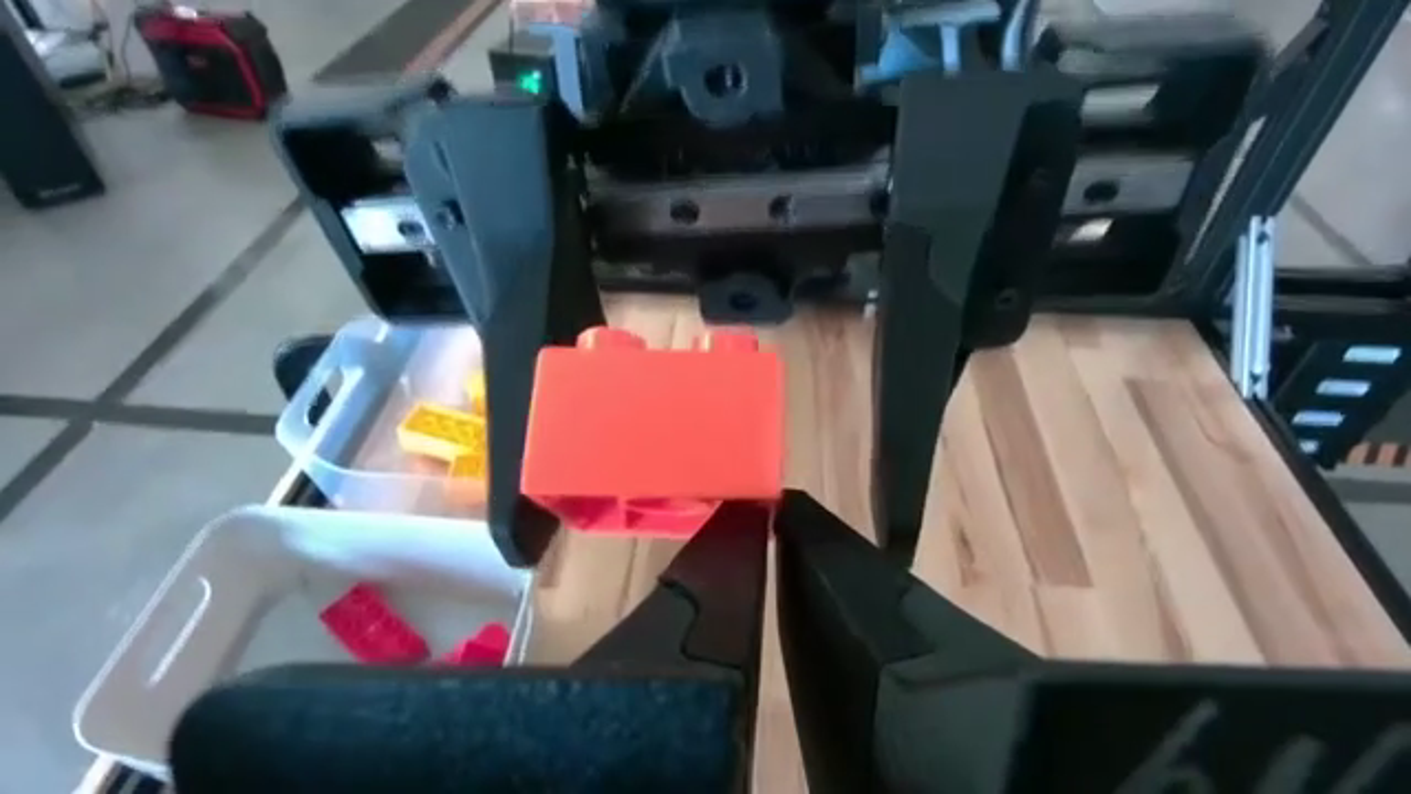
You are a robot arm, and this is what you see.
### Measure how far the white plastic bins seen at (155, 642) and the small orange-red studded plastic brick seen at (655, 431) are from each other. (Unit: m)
Roughly 0.402 m.

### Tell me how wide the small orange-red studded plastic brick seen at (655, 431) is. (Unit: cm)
Somewhere near 3.6 cm.

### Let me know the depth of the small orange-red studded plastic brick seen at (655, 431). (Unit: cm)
That's 10.2 cm.

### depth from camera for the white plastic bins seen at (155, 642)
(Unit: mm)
It's 365 mm away.

